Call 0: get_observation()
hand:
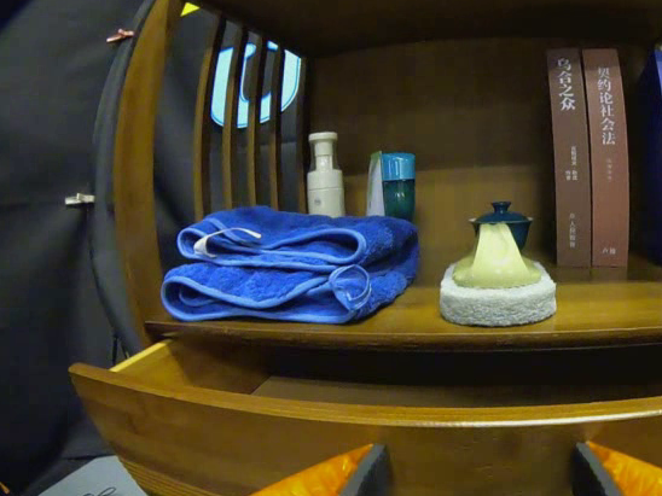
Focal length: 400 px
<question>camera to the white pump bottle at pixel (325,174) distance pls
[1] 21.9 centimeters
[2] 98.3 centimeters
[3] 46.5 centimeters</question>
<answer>3</answer>
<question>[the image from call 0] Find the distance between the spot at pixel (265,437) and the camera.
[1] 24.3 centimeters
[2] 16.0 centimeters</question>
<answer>2</answer>
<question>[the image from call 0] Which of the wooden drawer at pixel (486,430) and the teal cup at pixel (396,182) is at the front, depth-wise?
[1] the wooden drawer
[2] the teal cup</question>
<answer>1</answer>
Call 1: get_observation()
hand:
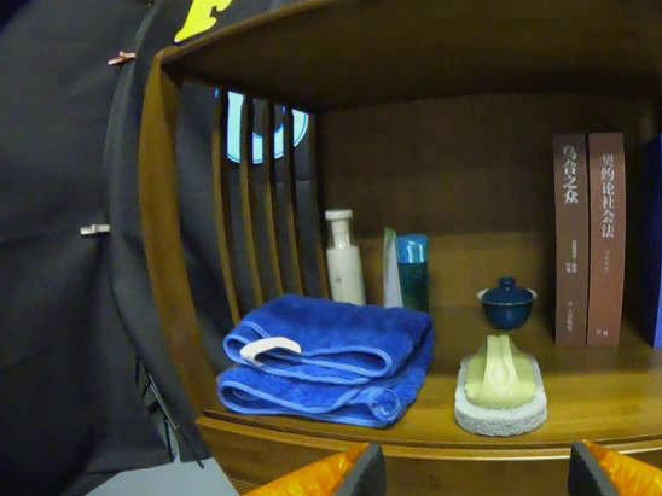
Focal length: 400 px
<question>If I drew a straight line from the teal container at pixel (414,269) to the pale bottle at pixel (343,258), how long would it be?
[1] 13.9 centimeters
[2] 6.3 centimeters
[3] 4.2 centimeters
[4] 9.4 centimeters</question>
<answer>4</answer>
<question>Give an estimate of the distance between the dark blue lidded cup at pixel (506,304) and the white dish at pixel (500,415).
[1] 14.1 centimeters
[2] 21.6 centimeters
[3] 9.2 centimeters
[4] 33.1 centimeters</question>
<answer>2</answer>
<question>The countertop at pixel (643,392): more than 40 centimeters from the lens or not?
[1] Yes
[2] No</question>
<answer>2</answer>
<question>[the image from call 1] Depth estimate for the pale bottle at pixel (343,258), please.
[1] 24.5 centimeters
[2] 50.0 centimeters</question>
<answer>2</answer>
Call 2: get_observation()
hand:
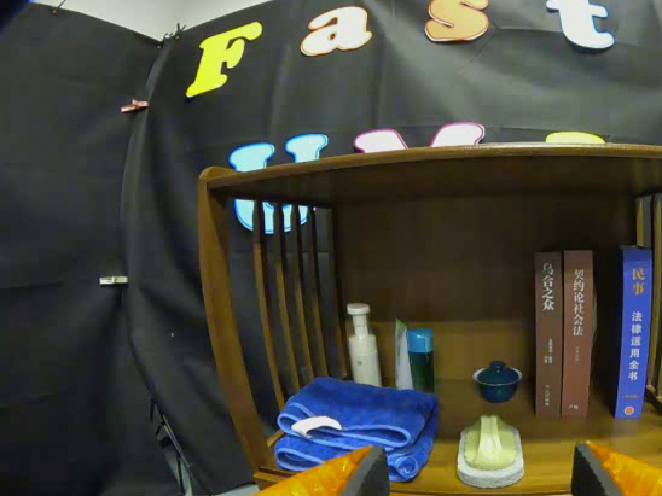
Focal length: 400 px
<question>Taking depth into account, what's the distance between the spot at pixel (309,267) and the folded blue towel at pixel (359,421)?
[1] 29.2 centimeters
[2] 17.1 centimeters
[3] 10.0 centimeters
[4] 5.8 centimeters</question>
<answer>1</answer>
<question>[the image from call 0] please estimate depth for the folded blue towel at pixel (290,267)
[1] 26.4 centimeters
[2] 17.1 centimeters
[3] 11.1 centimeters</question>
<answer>1</answer>
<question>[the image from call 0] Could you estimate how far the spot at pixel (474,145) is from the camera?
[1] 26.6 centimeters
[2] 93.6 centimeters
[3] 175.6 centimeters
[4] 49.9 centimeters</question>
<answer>4</answer>
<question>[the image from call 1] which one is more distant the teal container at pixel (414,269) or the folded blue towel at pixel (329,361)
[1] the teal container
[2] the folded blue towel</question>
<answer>1</answer>
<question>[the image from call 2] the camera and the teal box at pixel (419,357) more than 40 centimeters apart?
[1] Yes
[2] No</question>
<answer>1</answer>
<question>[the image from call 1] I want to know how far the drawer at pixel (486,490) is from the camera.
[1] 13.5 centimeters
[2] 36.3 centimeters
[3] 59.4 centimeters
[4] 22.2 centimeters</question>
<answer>4</answer>
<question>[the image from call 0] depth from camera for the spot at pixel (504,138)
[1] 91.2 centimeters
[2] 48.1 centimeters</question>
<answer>2</answer>
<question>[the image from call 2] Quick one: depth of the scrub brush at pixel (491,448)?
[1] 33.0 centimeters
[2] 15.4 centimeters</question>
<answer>1</answer>
